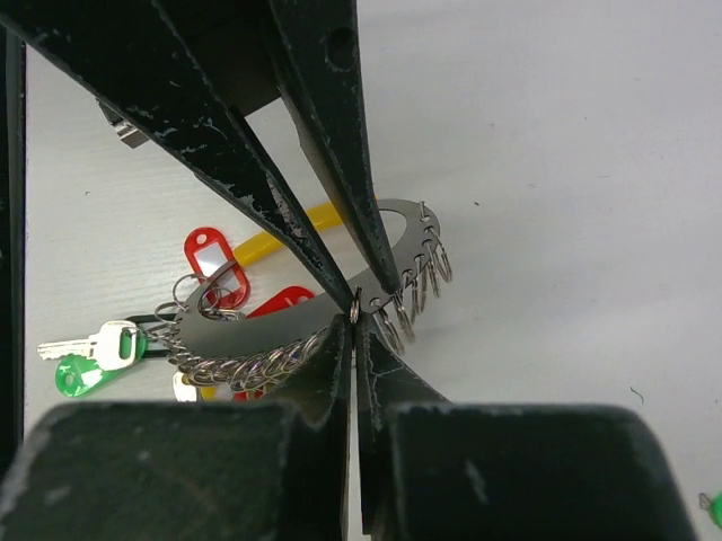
Could you check which is nearer to the camera, pixel column 49, row 138 or the silvery crescent plate seen at column 282, row 321?
Should be the silvery crescent plate seen at column 282, row 321.
Could you check which is nearer to the camera, pixel column 317, row 379 or pixel column 129, row 290?
Should be pixel column 317, row 379.
Could you check which is nearer to the camera, pixel column 8, row 149 or pixel column 300, row 233?
Should be pixel column 300, row 233.
How far is pixel column 317, row 379 from the silvery crescent plate seen at column 282, row 321, in centimetres?
Roughly 8.9 cm in a straight line.
Work out how far pixel column 88, row 377 is from the camera's viewpoint. Answer in centimetres.
Its depth is about 21.7 cm.
please estimate depth for pixel column 651, row 315
Answer in centimetres.
It's about 23.6 cm away.
